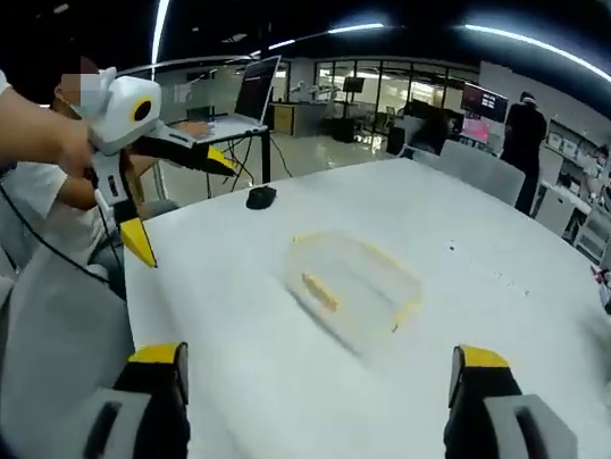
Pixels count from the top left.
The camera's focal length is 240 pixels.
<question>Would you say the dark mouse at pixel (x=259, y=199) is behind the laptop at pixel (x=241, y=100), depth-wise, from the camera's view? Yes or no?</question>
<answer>no</answer>
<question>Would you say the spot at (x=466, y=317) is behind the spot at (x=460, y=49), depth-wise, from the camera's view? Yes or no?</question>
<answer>no</answer>
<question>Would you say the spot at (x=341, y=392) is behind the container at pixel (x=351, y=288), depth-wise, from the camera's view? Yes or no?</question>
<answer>no</answer>
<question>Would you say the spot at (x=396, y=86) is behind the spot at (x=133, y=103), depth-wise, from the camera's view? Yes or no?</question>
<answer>yes</answer>
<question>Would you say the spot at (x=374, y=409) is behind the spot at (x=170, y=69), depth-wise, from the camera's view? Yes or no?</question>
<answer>no</answer>
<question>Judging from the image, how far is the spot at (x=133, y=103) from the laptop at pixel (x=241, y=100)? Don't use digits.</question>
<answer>seventy-nine centimetres</answer>
